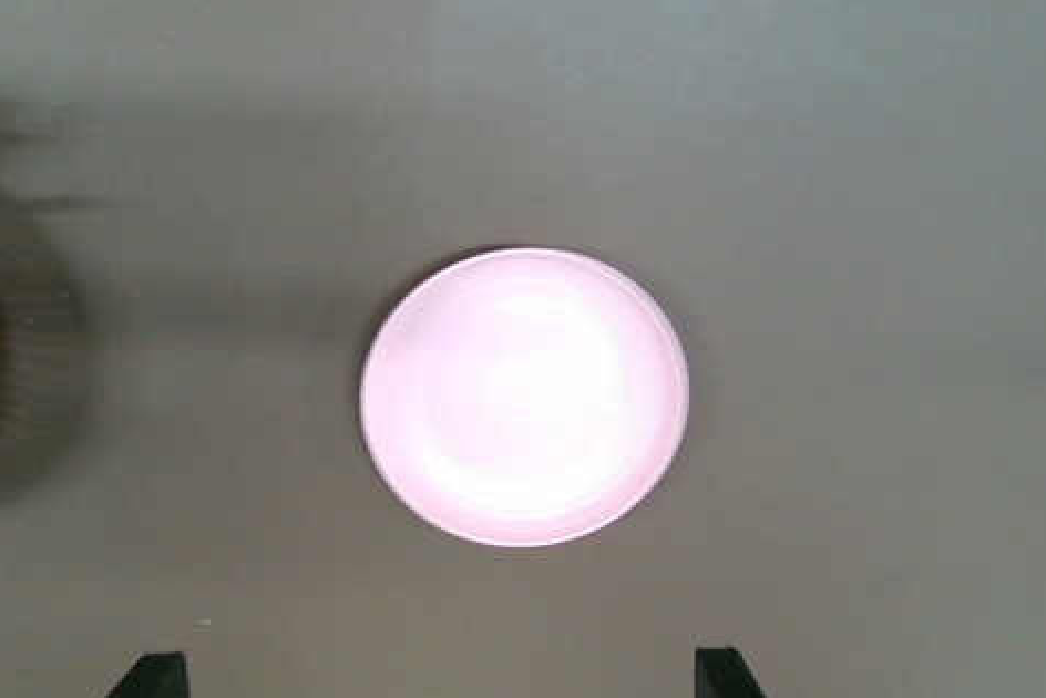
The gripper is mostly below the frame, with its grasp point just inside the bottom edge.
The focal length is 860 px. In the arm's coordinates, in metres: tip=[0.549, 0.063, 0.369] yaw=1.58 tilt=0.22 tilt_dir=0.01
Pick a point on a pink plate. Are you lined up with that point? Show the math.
Pink plate: pixel (526, 388)
Where the gripper would land: (473, 260)
Error right in the image ~ 0.031 m
Error up in the image ~ -0.087 m
Image right, in the arm's axes = (cos(yaw), sin(yaw)) = (cos(1.58), sin(1.58)) = (-0.009, 1.000)
Image up, in the arm's axes = (-sin(yaw), cos(yaw)) = (-1.000, -0.009)
Move = error right * image right + error up * image up = 0.031 * (-0.009, 1.000) + (-0.087) * (-1.000, -0.009) = (0.087, 0.032) m
New position = tip + move = (0.549, 0.063) + (0.087, 0.032) = (0.636, 0.095) m
Distance to move = sqrt(0.087**2 + 0.032**2) = 0.093 m
Lined up (within 0.02 m)? 0.093 >= 0.02, so no
